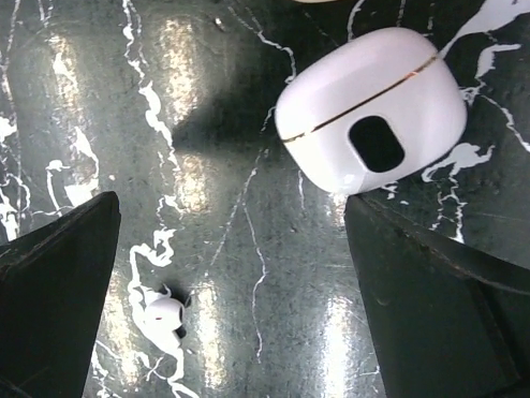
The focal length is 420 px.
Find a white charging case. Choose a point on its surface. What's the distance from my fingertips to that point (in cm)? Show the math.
Where the fingertips would meet: pixel (228, 200), depth ≈ 14.9 cm
White charging case: pixel (373, 113), depth ≈ 12.3 cm
Ahead = object depth - fingertip depth = 12.3 - 14.9 = -2.6 cm
Right of the fingertips ≈ 4.3 cm
Down from the fingertips ≈ -2.9 cm
Straight-line distance = sqrt(ahead^2 + right^2 + down^2) = sqrt((-2.6)^2 + 4.3^2 + (-2.9)^2) = 5.8 cm
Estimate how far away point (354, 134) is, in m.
0.126
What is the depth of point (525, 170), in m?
0.139
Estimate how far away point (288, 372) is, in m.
0.202
